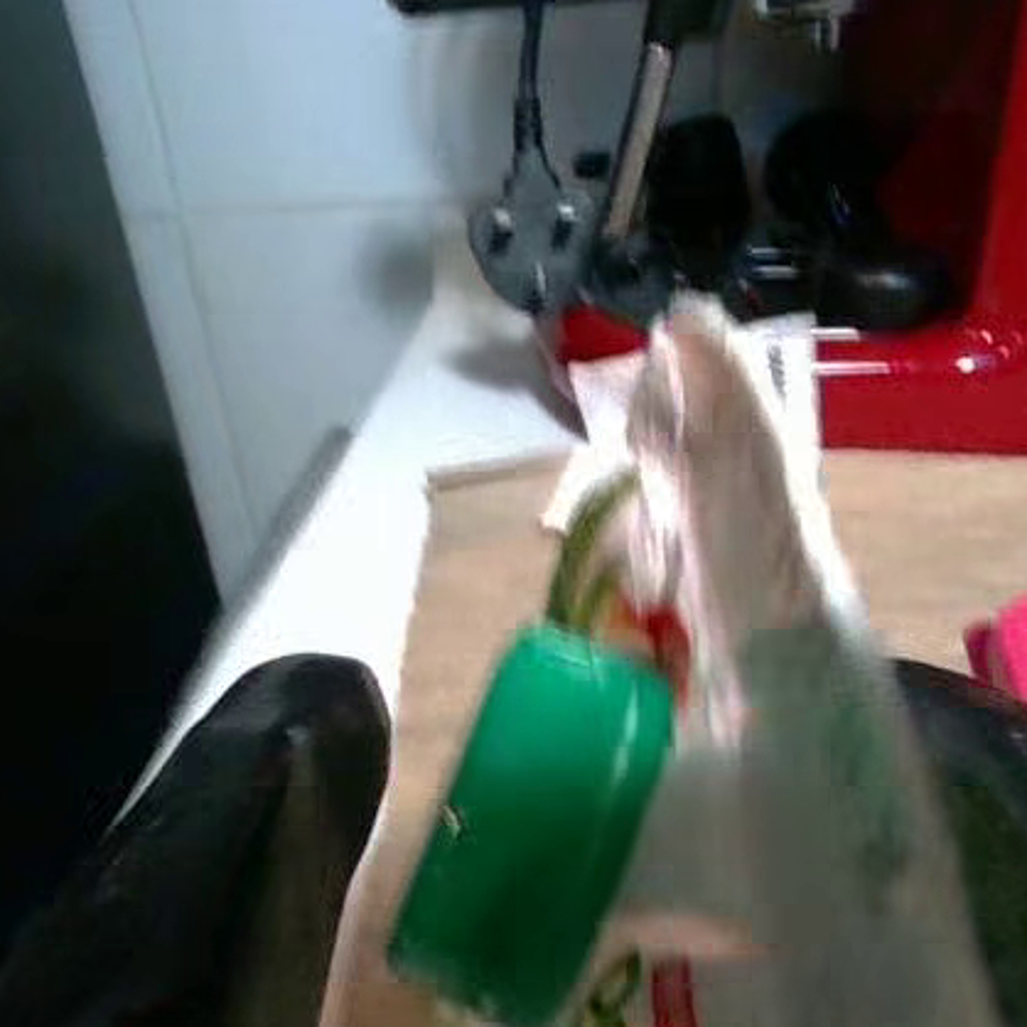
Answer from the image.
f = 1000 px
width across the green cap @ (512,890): 19mm
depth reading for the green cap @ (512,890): 94mm
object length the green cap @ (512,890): 37mm
